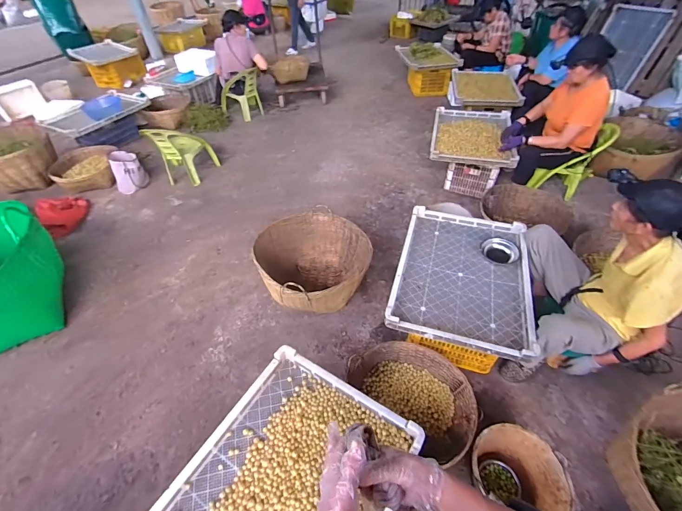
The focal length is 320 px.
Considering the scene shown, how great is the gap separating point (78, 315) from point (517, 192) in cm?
263.3

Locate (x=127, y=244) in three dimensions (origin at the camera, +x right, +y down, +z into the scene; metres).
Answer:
(-1.345, -0.069, 2.035)

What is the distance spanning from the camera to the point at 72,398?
1376 millimetres

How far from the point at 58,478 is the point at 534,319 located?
74.71 inches

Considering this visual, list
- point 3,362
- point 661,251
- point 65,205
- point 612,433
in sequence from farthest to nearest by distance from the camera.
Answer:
point 65,205
point 3,362
point 612,433
point 661,251

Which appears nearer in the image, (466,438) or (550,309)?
(466,438)

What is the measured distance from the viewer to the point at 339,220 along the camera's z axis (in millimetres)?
1787

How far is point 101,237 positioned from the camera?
205.0 cm

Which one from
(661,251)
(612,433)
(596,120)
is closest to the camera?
(661,251)

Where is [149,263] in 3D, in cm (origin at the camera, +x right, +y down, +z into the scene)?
(-114.9, 4.6, 194.4)

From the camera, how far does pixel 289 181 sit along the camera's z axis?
255.0 centimetres

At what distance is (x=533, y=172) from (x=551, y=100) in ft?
1.360

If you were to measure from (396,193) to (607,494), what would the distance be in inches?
73.22

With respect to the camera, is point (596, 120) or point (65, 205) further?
point (65, 205)

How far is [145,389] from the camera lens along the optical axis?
1434mm

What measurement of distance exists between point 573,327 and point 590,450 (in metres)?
0.521

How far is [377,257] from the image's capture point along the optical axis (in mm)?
1919

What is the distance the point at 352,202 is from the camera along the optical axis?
233.9 centimetres

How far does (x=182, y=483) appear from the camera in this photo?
943mm

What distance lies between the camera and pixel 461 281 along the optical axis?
1484mm

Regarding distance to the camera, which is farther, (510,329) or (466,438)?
(510,329)

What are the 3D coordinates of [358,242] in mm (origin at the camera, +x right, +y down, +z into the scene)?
(95, -72, 1758)

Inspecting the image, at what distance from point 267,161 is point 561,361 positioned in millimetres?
2407
